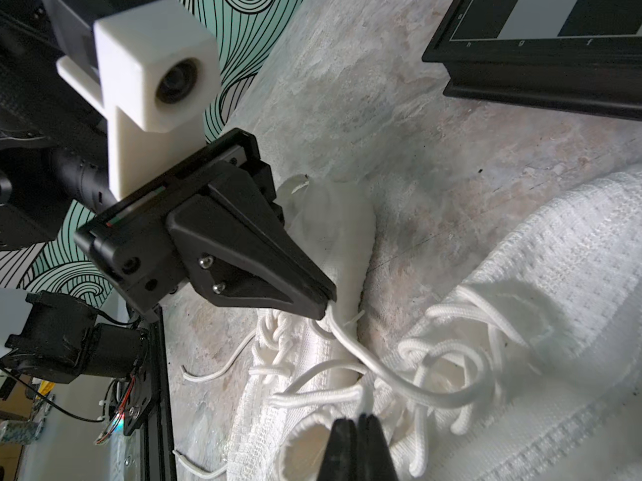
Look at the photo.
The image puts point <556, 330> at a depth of 0.125 m.
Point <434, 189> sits 0.241 m from the camera.
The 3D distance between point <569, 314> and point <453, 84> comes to 0.183 m.
